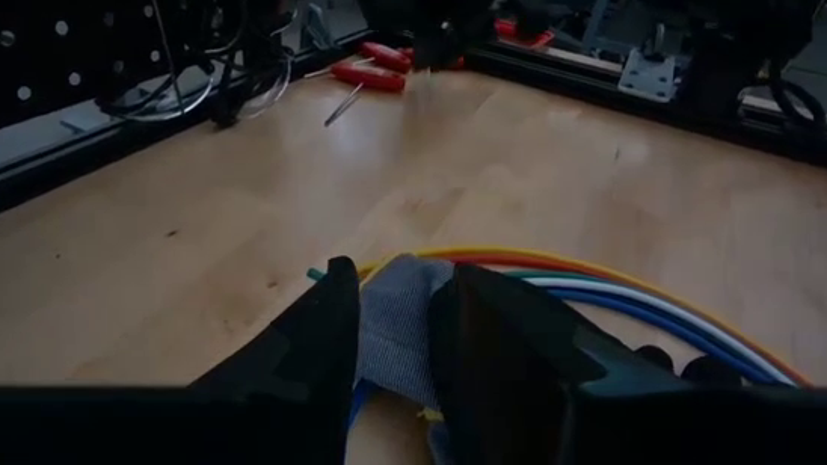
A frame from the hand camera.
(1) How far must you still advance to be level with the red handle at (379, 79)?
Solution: ~15.9 inches
